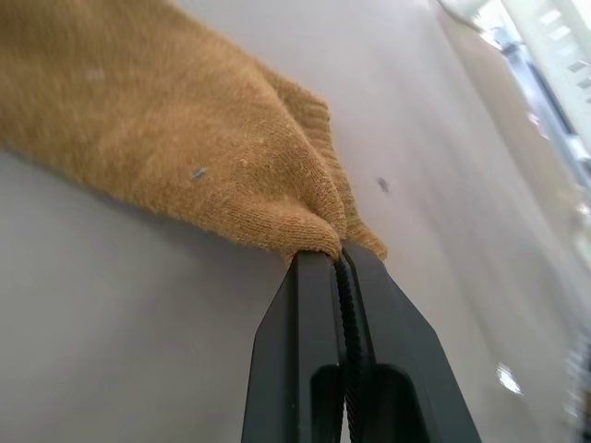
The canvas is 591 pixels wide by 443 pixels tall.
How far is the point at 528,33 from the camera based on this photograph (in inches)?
14.57

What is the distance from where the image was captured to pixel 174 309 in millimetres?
86

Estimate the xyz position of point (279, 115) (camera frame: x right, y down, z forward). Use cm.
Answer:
(-0.5, -3.4, 11.5)

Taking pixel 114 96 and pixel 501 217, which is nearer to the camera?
pixel 114 96

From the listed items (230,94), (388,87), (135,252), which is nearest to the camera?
(135,252)

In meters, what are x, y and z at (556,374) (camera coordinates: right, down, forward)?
(0.160, 0.092, 0.221)

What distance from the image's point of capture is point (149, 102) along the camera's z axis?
4.00 inches

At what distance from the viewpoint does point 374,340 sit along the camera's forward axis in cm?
6.1

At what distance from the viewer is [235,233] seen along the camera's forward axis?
89 mm

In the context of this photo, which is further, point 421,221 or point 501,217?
point 501,217

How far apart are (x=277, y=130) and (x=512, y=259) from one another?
0.706ft

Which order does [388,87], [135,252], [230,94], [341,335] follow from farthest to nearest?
[388,87] → [230,94] → [135,252] → [341,335]

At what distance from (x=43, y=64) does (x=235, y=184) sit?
57mm

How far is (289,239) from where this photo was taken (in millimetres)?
88

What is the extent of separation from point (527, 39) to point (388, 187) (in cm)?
32.9

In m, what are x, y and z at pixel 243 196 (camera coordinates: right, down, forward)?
(-0.013, -0.007, 0.093)

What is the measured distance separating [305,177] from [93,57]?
6.7 cm

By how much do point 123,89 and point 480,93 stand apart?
400mm

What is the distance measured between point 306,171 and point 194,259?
0.04 meters

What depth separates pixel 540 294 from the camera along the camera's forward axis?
0.26m

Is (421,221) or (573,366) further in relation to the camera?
(573,366)

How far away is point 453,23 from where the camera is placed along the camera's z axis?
45.2cm

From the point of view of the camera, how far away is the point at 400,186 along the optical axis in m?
0.18
